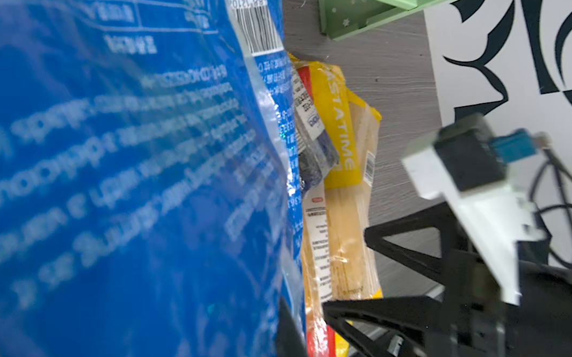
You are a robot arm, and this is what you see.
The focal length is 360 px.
Is point <513, 270> in front of point <321, 247>, as seen from the camera?
Answer: Yes.
How far back from the lens is point <368, 84>? Answer in cm. Tell me briefly.
Answer: Approximately 53.5 centimeters.
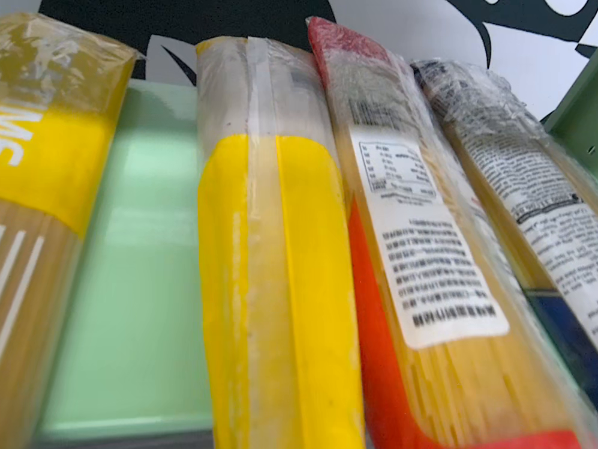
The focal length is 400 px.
Is point <468, 4> in front of point <0, 25>, as seen from the camera?
Answer: No.
How far back from the lens is point <315, 277>? Answer in cm. Tell me briefly.
Answer: Approximately 10.6 centimeters.
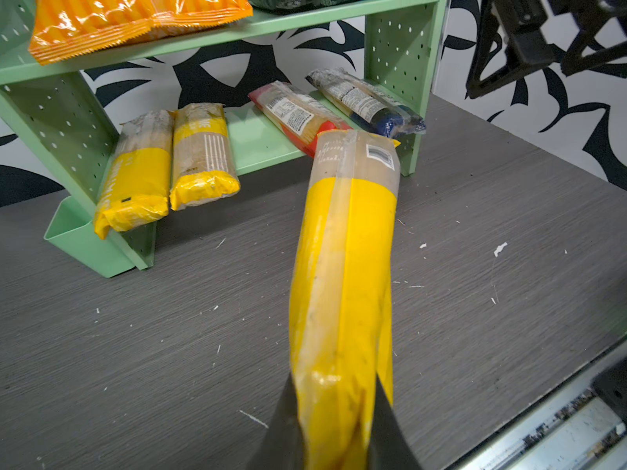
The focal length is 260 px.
Is point <612, 127> in front of point <459, 413>, as seen from the camera?
Answer: No.
How far back from the lens is point <150, 370>? Answer in cm. Tell me briefly.
Answer: Approximately 34.0 centimeters.
